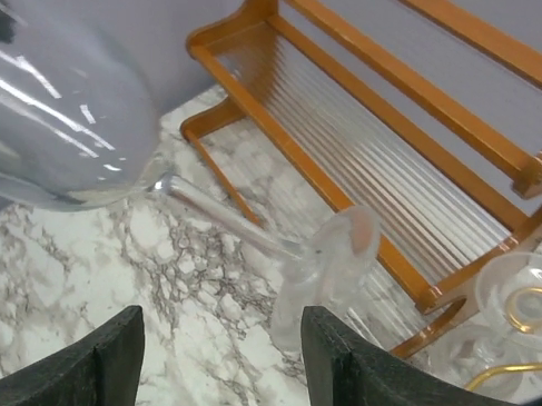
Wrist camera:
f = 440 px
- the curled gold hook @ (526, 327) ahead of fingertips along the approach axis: 0.05m
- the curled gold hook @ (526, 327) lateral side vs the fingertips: right
